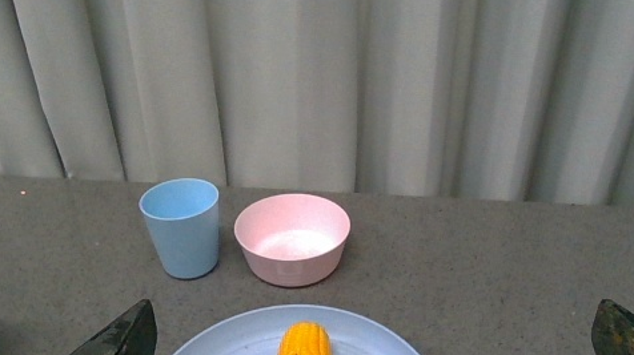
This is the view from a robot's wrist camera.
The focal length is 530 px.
To slide the cup to the nearest side edge of the photo, which way should it move, left or right?
Answer: left
If the cup were pushed directly toward the centre of the photo, which way would it move in the image, right or left?
Answer: right
